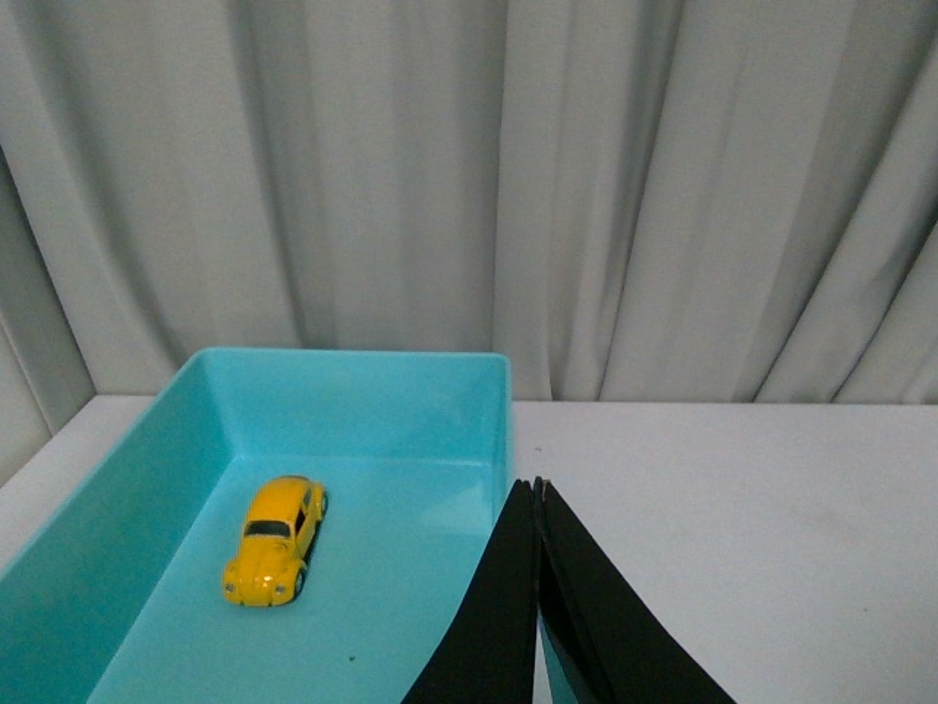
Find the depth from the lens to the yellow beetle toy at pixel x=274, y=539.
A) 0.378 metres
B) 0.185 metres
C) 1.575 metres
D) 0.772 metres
A
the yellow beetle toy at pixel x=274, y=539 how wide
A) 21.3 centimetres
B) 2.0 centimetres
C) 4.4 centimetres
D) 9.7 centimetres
C
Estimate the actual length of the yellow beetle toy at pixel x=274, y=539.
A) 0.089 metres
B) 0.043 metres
A
